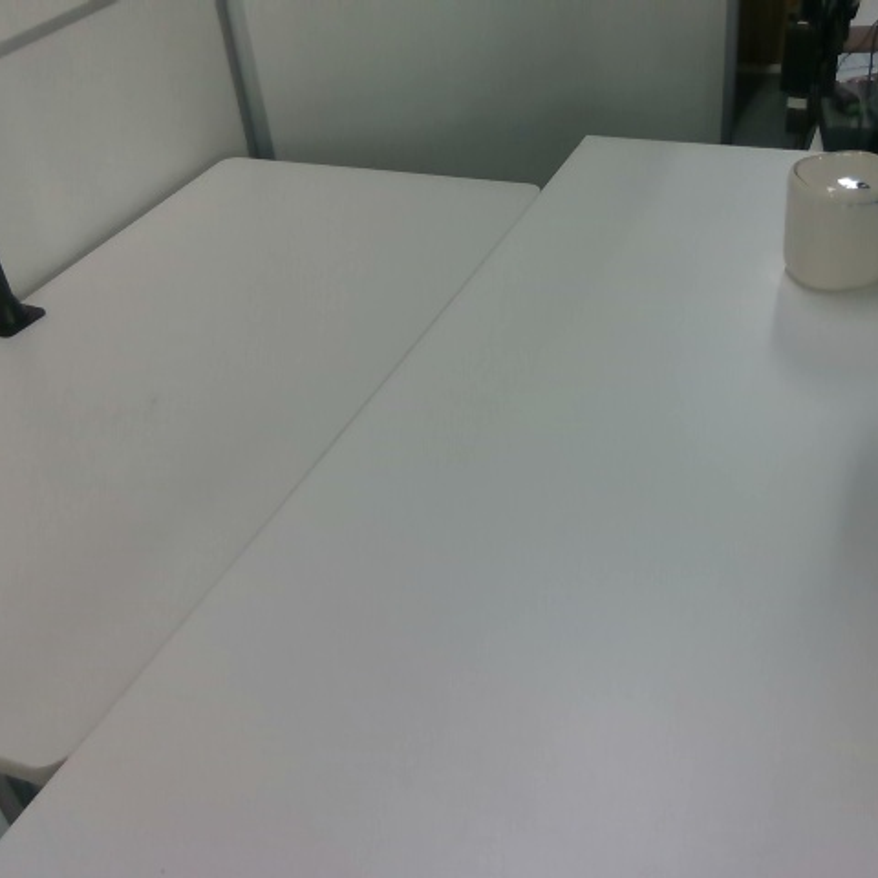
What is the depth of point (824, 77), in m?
1.057
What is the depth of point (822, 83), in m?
1.060
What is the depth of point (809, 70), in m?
0.943
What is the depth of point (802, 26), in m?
0.930
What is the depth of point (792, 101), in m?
0.981
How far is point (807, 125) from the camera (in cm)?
99.5
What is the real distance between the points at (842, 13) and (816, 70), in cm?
6.3
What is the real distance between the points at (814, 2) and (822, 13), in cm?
1.1
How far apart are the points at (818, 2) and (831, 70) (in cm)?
11.8
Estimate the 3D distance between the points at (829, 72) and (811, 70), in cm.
12.1
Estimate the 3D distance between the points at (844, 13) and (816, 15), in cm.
4.8
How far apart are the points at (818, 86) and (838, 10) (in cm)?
9.2
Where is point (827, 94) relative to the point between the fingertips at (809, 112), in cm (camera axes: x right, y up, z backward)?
2.4, 2.5, -2.6
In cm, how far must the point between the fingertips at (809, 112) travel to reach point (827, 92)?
4.4
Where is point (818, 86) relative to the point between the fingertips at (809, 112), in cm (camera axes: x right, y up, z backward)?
1.5, 3.2, -2.6
